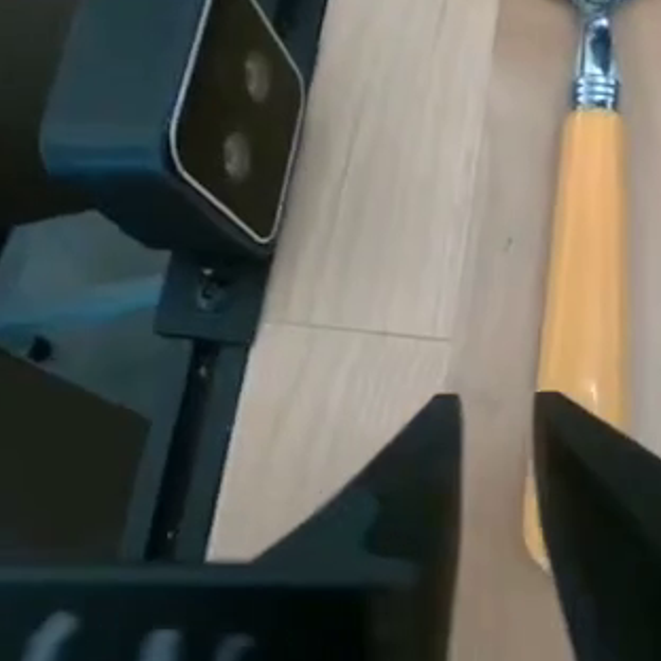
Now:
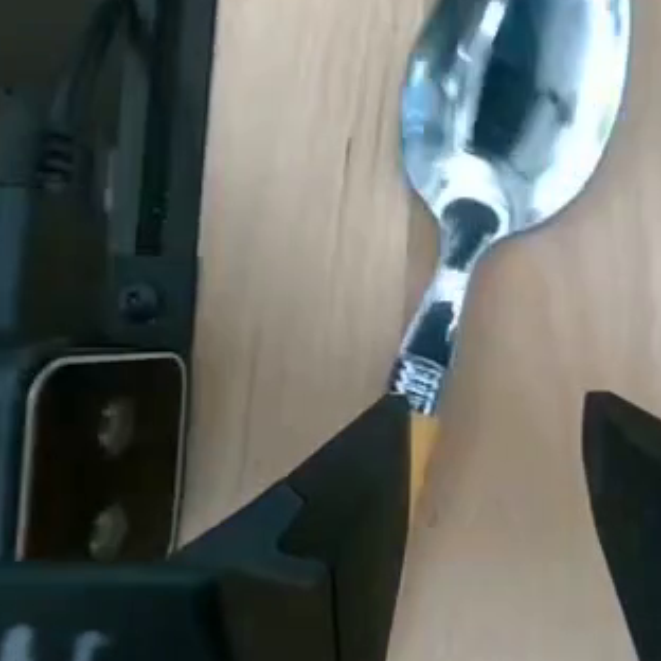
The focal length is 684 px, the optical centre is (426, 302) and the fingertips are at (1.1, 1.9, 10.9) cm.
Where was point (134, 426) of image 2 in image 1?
[269, 84]
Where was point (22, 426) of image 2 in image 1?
[203, 2]
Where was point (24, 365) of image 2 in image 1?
out of view
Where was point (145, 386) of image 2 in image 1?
[277, 59]
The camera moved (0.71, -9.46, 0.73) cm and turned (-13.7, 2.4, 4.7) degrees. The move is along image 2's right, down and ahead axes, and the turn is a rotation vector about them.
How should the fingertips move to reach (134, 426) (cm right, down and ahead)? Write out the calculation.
Match in image 1: (269, 84)
Lens distortion: small
Without the rotation = (269, 84) rotated by (13.7, -2.4, -4.7) degrees = (192, -102)
Disparity in y = -102 - 426 = -528 px
Pixels from centre = -102 - 302 = -404 px
Depth = (focal length · move down - pixels from centre · move ahead) / disparity = (684 · (-9.46) - (-404) · 0.73) / (-528) = (-6470.64 - (-294.92)) / (-528) = -6175.72 / (-528) = 11.7 cm
Right of the camera = (x - centre x) · depth / focal length = (134 - 426) · 11.7 / 684 = -5.0 cm
Down from the camera = (y - centre y) · depth / focal length = (426 - 302) · 11.7 / 684 = 2.1 cm
Offset = (right, down, depth) - fingertips = (-5.0, 2.1, 11.7) - (1.1, 1.9, 10.9) = (-6.1, 0.2, 0.8) cm
Between the fingers? no
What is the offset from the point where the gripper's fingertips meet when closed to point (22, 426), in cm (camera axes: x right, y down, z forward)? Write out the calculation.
Match in image 1: (203, 2)
Lens distortion: small
Without the rotation = (203, 2) rotated by (13.7, -2.4, -4.7) degrees = (99, -203)
Disparity in y = -203 - 426 = -629 px
Pixels from centre = -203 - 302 = -505 px
Depth = (focal length · move down - pixels from centre · move ahead) / disparity = (684 · (-9.46) - (-505) · 0.73) / (-629) = (-6470.64 - (-368.65)) / (-629) = -6101.99 / (-629) = 9.7 cm
Right of the camera = (x - centre x) · depth / focal length = (22 - 426) · 9.7 / 684 = -5.7 cm
Down from the camera = (y - centre y) · depth / focal length = (426 - 302) · 9.7 / 684 = 1.8 cm
Offset = (right, down, depth) - fingertips = (-5.7, 1.8, 9.7) - (1.1, 1.9, 10.9) = (-6.8, -0.1, -1.2) cm
Between the fingers? no
